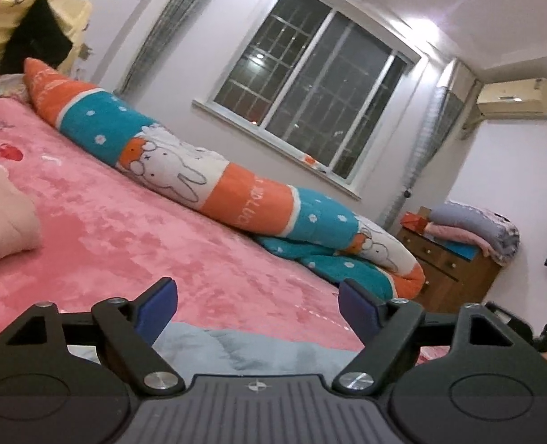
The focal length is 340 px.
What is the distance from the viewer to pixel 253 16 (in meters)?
2.153

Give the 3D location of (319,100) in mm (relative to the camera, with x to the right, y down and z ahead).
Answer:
(370, -957, 2476)

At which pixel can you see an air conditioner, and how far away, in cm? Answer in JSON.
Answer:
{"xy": [516, 98], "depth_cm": 180.8}

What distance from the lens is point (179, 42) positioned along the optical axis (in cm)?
211.3

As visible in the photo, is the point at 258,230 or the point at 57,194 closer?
the point at 57,194

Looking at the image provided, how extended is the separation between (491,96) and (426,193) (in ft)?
3.261

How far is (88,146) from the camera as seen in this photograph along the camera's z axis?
78.8 cm

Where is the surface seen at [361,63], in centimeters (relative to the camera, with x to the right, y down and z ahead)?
(73.9, -129.4, 243.8)

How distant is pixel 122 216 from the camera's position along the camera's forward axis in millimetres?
564

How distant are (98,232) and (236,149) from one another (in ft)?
6.460

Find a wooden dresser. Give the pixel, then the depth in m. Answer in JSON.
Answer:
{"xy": [450, 264], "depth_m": 1.755}

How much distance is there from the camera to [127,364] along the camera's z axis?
0.064 m

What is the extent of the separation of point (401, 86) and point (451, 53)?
57.0 cm

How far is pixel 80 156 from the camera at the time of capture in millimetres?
718

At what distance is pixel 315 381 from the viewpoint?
6.2cm

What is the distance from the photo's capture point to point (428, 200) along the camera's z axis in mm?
2511

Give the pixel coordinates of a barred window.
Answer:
[315,117]

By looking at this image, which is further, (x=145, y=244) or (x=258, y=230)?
(x=258, y=230)

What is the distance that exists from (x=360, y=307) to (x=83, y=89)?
107.2 centimetres

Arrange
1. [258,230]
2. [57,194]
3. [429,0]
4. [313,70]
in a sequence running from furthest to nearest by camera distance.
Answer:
[313,70]
[429,0]
[258,230]
[57,194]
